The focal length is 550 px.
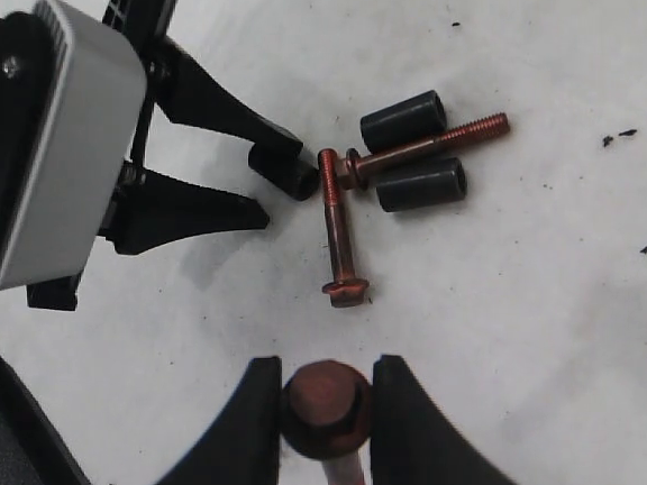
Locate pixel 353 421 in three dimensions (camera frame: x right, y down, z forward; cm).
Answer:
(0.5, 3.2, 9.9)

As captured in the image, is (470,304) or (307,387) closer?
(307,387)

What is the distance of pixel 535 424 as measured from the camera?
202 mm

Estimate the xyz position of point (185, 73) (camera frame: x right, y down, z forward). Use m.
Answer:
(-0.048, -0.059, 0.190)

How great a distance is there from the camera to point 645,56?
189 millimetres

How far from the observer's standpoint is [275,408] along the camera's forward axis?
3.76 inches

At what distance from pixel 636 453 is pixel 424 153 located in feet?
0.424

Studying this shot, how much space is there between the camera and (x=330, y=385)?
0.334ft

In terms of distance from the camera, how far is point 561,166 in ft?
0.661

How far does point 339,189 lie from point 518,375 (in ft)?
0.347

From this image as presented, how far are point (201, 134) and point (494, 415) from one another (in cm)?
19.4

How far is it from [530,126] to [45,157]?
0.165 m

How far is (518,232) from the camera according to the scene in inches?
8.19

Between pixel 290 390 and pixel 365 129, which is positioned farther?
pixel 365 129

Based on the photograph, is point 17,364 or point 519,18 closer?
point 519,18

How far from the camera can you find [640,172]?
18.9cm

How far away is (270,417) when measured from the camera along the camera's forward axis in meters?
0.091

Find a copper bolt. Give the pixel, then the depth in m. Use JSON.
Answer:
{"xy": [325, 413], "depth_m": 0.098}
